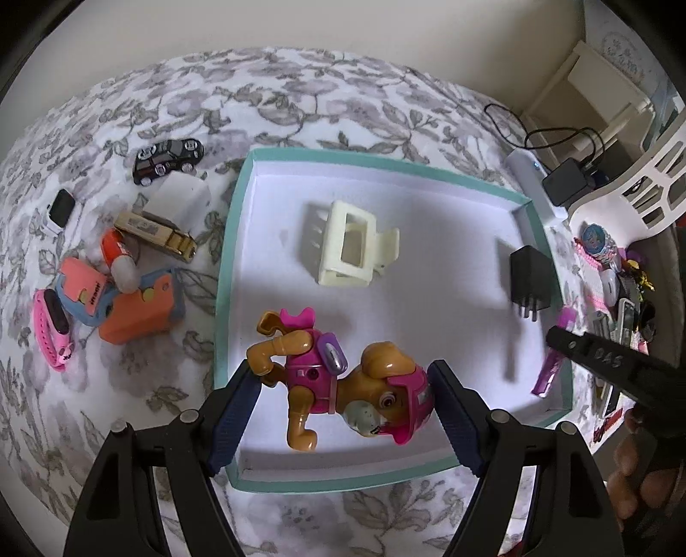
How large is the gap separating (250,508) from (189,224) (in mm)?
209

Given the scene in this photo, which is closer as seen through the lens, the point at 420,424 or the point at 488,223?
the point at 420,424

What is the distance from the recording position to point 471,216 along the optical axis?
22.9 cm

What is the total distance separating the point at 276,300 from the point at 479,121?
0.403m

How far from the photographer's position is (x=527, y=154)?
263 mm

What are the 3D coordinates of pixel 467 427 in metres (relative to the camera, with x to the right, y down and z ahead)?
(0.041, 0.044, 0.072)

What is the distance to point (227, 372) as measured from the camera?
135 mm

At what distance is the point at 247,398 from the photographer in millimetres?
93

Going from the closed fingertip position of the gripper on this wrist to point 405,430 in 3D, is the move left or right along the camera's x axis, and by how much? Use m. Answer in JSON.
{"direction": "right", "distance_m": 0.026}

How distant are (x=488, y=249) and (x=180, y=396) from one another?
28.3 centimetres

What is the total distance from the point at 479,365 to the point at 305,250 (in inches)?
6.42

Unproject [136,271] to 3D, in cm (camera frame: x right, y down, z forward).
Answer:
(-13.3, -1.5, 13.2)

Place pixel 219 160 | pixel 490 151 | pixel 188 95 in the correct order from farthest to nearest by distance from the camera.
pixel 490 151
pixel 188 95
pixel 219 160

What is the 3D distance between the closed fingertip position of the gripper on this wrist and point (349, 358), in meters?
0.041

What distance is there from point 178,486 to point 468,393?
97mm

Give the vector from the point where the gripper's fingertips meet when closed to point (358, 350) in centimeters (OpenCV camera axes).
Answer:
(1.1, 0.2, 4.2)

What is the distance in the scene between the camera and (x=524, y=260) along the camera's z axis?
201 mm

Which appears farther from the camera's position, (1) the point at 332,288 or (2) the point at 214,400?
(1) the point at 332,288

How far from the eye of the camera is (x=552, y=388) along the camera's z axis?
19.0cm

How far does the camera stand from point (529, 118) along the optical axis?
14.96 inches

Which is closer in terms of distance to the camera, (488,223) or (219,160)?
(219,160)

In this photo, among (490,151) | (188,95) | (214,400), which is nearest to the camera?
(214,400)

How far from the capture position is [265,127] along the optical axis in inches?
8.57

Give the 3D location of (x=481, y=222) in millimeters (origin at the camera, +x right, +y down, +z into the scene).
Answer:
(140, -72, 231)

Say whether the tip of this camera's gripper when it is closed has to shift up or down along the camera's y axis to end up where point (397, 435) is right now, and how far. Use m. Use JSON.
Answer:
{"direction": "down", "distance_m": 0.023}

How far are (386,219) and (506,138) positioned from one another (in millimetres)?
304

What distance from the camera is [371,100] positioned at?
261 mm
